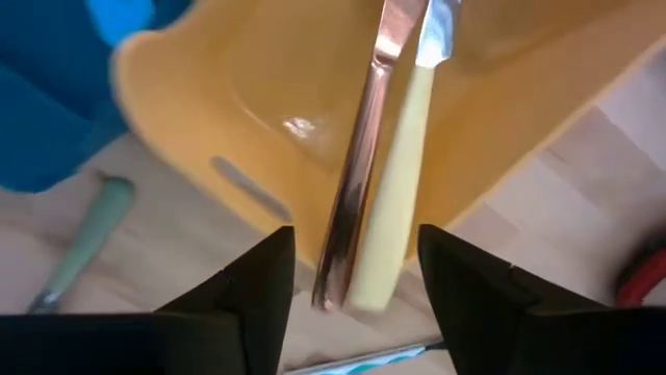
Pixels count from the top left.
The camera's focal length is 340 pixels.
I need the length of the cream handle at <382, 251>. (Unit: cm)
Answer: It comes to about 11 cm.
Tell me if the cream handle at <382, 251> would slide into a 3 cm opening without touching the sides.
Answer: Yes.
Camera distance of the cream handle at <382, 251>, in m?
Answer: 0.14 m, roughly.
